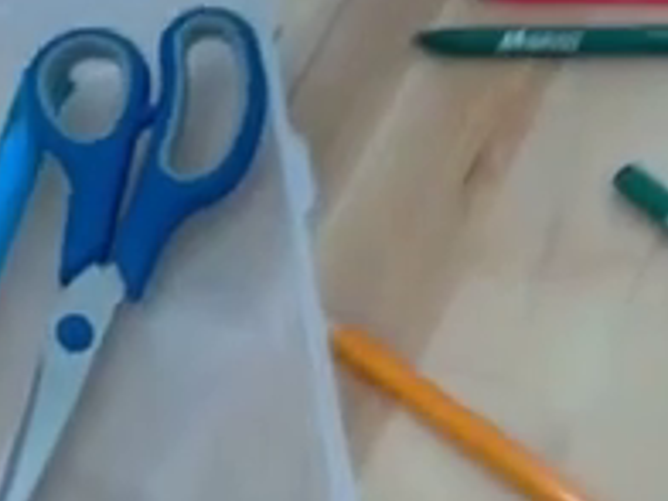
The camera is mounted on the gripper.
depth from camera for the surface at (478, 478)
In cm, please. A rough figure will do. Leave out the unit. 26
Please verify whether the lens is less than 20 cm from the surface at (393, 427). no
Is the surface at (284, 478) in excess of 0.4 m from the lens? no
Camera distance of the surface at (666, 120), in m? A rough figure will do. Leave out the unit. 0.31
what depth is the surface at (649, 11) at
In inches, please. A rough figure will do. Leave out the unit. 13
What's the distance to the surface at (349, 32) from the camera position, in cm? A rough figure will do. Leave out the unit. 36
